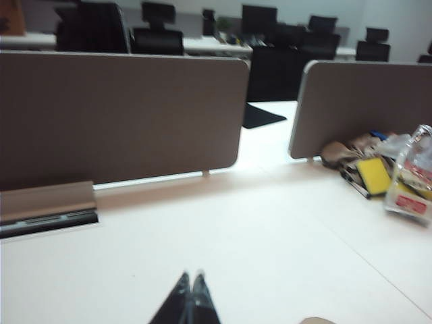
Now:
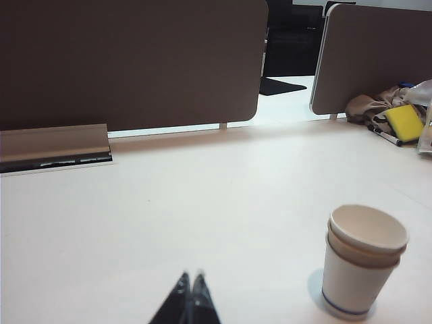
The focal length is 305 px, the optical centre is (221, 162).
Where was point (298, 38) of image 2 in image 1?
[282, 56]
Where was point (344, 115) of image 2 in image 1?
[319, 158]
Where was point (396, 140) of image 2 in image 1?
[366, 192]
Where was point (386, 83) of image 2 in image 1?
[359, 130]
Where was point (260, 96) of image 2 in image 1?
[242, 131]
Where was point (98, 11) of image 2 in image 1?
[86, 80]
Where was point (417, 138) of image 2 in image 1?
[384, 193]
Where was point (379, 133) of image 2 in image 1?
[351, 183]
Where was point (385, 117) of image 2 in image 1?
[356, 168]
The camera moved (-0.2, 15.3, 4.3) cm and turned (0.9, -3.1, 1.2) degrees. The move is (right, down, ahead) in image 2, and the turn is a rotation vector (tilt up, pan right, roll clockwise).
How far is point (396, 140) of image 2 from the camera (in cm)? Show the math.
Match in image 1: (366, 192)
Lens distortion: small
Corrected for the turn = (366, 192) rotated by (-0.9, 3.1, -1.2) degrees = (388, 194)
Parallax in y = 194 - 140 = 54 px
Pixels from centre = 194 - 162 = 32 px
Depth = (focal length * move down - pixels from centre * move ahead) / parallax = (305 * 15.3 - 32 * 4.3) / 54 = (4666.5 - 137.6) / 54 = 4528.9 / 54 = 83.9 cm
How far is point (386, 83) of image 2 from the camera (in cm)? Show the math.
Match in image 1: (359, 130)
Lens distortion: small
Corrected for the turn = (359, 130) rotated by (-0.9, 3.1, -1.2) degrees = (378, 131)
Parallax in y = 131 - 83 = 48 px
Pixels from centre = 131 - 162 = -31 px
Depth = (focal length * move down - pixels from centre * move ahead) / parallax = (305 * 15.3 - (-31) * 4.3) / 48 = (4666.5 - (-133.3)) / 48 = 4799.8 / 48 = 100.0 cm
